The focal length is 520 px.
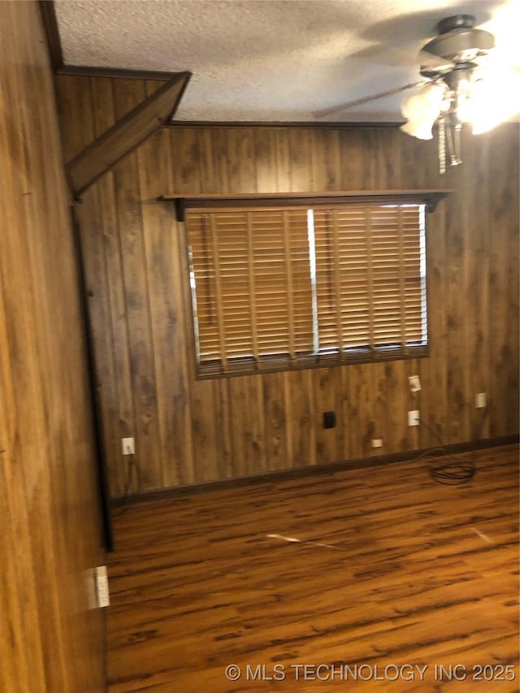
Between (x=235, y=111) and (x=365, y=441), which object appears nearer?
(x=235, y=111)

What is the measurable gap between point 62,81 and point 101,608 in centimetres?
243

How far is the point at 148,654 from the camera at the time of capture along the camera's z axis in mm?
2076

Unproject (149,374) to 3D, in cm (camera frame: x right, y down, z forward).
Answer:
(-73, 18, 342)

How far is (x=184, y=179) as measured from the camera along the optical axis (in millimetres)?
3361

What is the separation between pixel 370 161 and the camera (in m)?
3.71

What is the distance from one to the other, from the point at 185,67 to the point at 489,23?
1394 mm

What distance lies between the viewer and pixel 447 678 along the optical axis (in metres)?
1.90

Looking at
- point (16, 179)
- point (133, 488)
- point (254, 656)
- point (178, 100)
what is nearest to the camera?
point (16, 179)

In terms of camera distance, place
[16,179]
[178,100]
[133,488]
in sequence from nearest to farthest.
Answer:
[16,179]
[178,100]
[133,488]

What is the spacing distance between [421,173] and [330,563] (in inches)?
110

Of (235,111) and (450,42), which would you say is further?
(235,111)

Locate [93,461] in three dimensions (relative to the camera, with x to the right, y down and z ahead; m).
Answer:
(-0.78, 0.54, 2.43)

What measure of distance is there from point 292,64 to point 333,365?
201 cm

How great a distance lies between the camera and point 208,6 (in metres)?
1.94

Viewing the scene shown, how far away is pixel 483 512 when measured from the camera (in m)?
3.12

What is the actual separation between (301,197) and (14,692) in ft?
11.0

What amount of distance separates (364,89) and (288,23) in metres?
1.00

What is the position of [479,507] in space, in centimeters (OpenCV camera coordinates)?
(136, 99, 319)

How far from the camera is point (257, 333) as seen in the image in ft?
11.8

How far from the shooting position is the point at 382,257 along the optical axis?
3.81m

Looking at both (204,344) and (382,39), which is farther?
(204,344)

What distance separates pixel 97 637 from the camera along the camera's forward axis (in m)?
1.80
